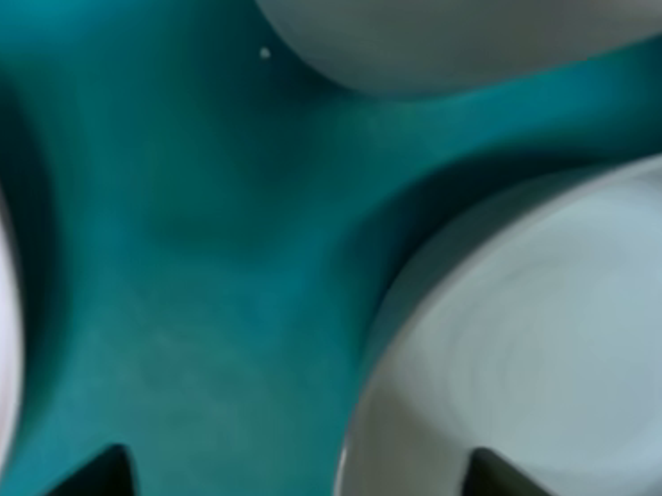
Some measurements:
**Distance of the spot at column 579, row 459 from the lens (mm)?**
154 mm.

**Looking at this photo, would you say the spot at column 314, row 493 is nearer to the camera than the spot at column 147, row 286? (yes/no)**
No.

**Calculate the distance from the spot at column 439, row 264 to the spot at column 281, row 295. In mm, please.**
37 mm.

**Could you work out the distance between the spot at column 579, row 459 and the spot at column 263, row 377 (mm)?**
86 mm.

